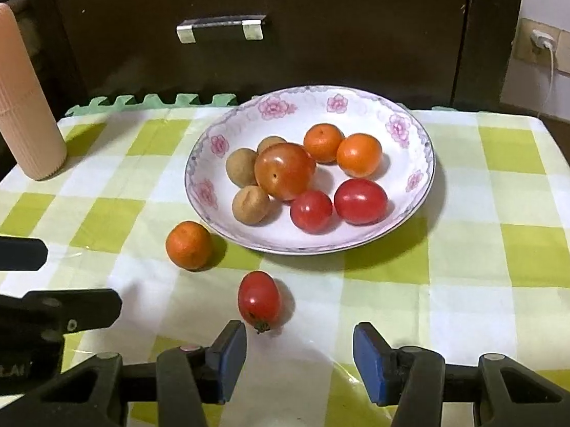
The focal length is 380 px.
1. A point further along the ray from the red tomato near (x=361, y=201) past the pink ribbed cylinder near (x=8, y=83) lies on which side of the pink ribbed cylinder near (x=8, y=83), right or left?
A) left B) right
A)
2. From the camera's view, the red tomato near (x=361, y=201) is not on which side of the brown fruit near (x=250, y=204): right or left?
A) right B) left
B)
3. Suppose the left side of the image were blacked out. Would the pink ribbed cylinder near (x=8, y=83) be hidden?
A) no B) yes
B)
